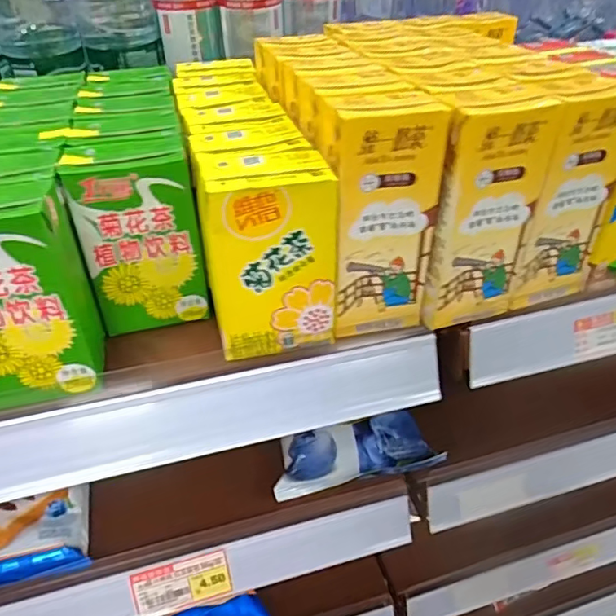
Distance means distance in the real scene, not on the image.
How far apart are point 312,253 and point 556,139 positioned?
140mm

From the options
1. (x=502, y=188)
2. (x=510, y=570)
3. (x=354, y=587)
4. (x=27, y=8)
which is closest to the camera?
(x=502, y=188)

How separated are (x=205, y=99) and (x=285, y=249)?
15.3 cm

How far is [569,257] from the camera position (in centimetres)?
33.7

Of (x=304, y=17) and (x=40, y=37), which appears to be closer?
(x=40, y=37)

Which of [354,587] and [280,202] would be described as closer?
[280,202]

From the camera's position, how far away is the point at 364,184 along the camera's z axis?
27.5cm

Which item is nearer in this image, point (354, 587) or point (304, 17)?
point (304, 17)

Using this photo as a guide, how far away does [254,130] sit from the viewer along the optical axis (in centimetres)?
31.5

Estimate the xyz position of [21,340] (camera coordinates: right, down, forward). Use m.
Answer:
(-0.144, 0.016, 0.269)

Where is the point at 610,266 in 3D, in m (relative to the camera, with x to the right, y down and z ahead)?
(0.197, -0.027, 0.349)

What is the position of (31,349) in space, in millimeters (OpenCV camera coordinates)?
(-141, 21, 273)

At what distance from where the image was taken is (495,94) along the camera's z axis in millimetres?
276

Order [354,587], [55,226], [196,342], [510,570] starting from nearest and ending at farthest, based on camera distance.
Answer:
[55,226], [196,342], [354,587], [510,570]

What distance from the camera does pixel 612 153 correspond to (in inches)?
11.84

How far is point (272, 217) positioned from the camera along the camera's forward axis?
26.8 centimetres

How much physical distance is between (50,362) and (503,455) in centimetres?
65.8

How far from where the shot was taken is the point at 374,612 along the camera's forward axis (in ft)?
1.819

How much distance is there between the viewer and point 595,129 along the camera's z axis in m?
0.288

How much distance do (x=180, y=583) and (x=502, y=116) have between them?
0.379 m

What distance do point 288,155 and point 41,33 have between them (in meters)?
0.305

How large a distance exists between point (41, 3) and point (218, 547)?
1.495 ft

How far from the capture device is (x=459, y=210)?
11.21 inches
